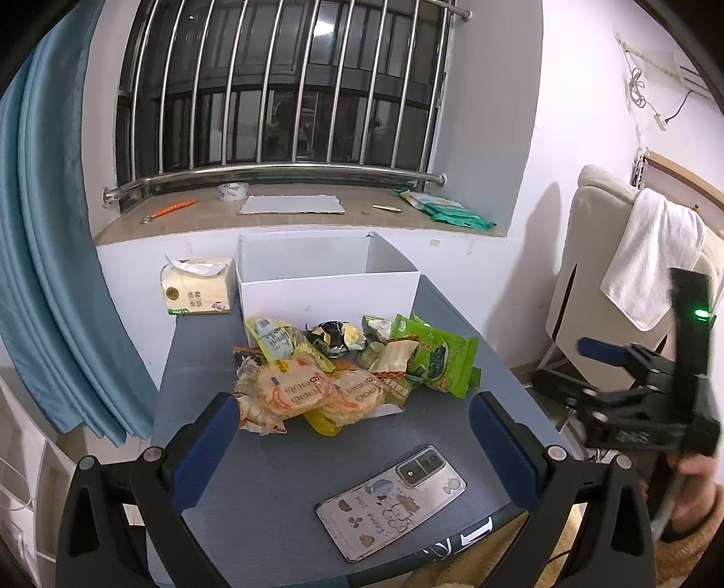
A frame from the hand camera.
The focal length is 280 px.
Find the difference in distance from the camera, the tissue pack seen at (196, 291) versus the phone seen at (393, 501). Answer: 0.196 meters
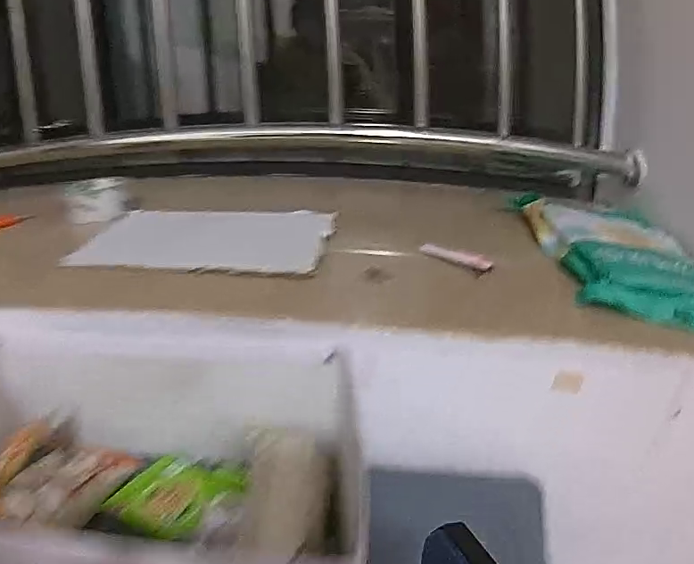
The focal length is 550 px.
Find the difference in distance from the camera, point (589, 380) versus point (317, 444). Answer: 0.061 meters
